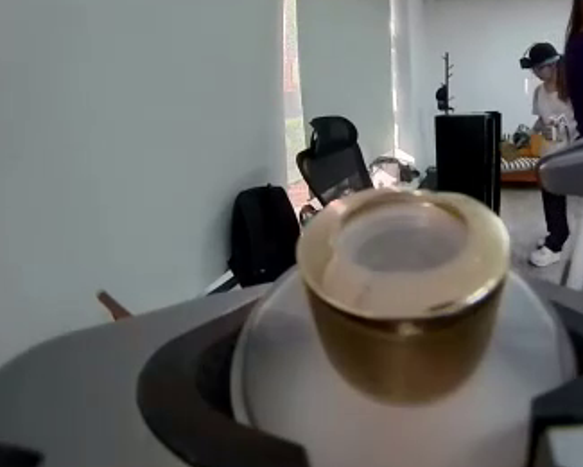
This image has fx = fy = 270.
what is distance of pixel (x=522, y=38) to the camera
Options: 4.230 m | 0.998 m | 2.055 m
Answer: 2.055 m
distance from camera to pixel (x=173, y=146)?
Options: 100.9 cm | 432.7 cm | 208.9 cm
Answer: 100.9 cm
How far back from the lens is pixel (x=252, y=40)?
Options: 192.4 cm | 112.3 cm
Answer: 112.3 cm
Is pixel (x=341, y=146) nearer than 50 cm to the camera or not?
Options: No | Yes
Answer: No
